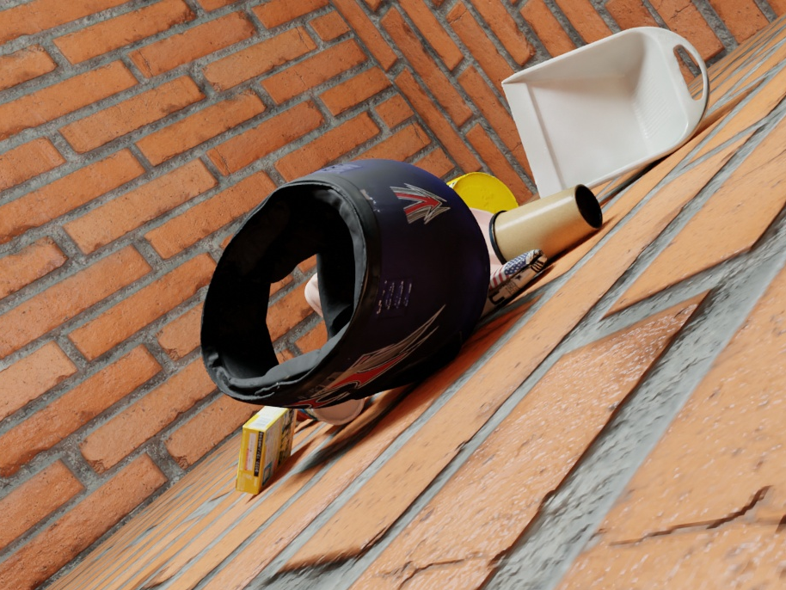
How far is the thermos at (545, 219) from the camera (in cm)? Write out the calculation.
Edge pixels: (492, 247), (601, 209)
Actual size parallel to the image plane ~ 14.7 cm
Size in pixels = sqrt((601 - 492)**2 + (247 - 209)**2) = 115 px
Focal length ~ 790 px
Distance = focal length * actual size / size in pixels = 790 * 14.7 / 115 = 101.0 cm
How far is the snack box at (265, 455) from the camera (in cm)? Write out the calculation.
Edge pixels: (266, 406), (255, 494)
Actual size parallel to the image plane ~ 11.5 cm
Size in pixels = sqrt((266 - 255)**2 + (494 - 406)**2) = 89 px
Distance = focal length * actual size / size in pixels = 790 * 11.5 / 89 = 102.1 cm
